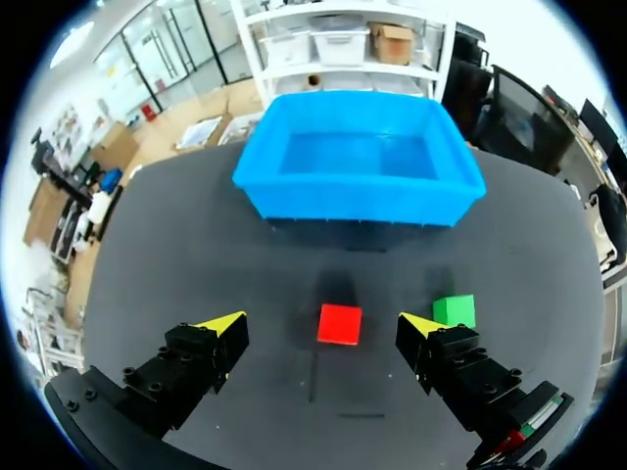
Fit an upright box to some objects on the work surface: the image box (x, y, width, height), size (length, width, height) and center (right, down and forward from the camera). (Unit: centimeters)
1. blue plastic bin: [233, 91, 253, 135]; [22.8, 17.2, 7.1]; [5.3, -10.0, 21.6] cm

